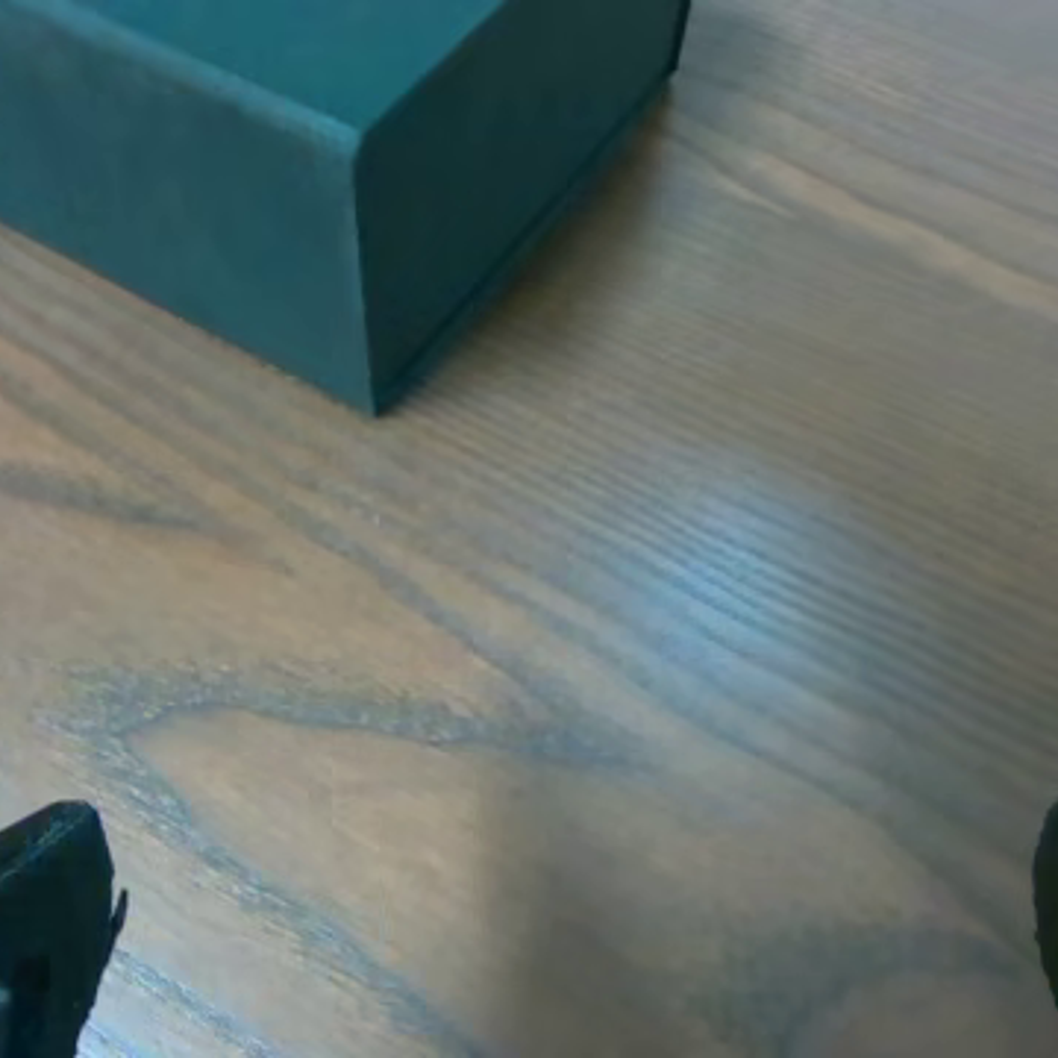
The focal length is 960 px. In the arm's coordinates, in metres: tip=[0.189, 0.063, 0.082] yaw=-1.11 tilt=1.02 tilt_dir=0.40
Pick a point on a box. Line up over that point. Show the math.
Box: pixel (304, 163)
Spot straight below the gripper: (514, 1000)
Offset right in the picture ≈ -0.047 m
Offset up in the picture ≈ 0.134 m
Picture right, in the arm's axes = (cos(yaw), sin(yaw)) = (cos(-1.11), sin(-1.11)) = (0.445, -0.896)
Picture up, in the arm's axes = (-sin(yaw), cos(yaw)) = (0.896, 0.445)
Move = offset right · picture right + offset up · picture up = -0.047 · (0.445, -0.896) + 0.134 · (0.896, 0.445) = (0.099, 0.102) m
Target = tip + move = (0.189, 0.063) + (0.099, 0.102) = (0.288, 0.165) m
Length of the move = √(0.099² + 0.102²) = 0.142 m
Already lined up (within 0.02 m)? 0.142 ≥ 0.02, so no
